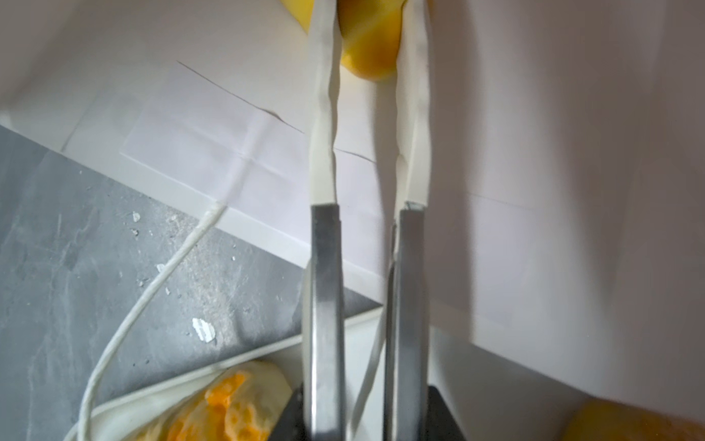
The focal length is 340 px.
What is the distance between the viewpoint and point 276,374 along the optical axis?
0.516 feet

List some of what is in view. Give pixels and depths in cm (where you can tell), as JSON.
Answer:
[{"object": "paper bag", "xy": [593, 125]}, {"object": "yellow pastry", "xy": [372, 34], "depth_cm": 12.3}]

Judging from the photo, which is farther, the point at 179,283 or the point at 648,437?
the point at 179,283

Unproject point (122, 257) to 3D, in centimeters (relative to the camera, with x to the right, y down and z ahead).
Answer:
(-11.7, 1.7, 17.8)

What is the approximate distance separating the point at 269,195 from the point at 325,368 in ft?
0.356

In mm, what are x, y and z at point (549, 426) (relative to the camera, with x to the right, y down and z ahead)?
(94, 92, 163)

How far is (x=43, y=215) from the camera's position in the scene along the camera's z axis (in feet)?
0.590

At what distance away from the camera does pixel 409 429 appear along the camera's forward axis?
0.251ft

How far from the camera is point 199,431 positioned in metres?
0.132

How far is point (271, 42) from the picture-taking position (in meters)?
0.168

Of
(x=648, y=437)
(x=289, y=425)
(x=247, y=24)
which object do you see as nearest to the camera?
(x=289, y=425)

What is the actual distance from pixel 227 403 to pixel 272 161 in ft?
0.330

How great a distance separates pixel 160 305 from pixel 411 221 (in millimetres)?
149

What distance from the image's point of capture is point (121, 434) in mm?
173

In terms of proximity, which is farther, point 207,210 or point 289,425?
point 207,210

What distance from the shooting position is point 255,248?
0.173m

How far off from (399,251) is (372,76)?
0.264 feet

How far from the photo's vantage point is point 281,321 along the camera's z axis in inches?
6.79
